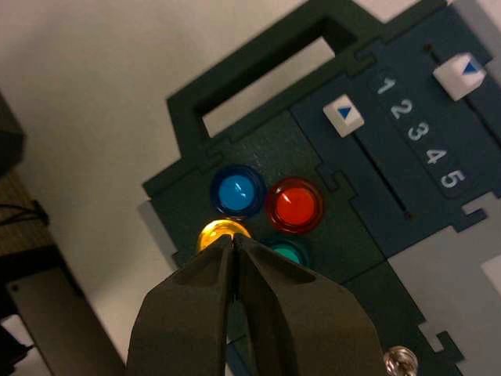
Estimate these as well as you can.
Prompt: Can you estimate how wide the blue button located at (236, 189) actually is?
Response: 0.020 m

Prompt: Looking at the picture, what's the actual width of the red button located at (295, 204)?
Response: 0.031 m

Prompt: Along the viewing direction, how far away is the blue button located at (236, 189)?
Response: 0.187 m

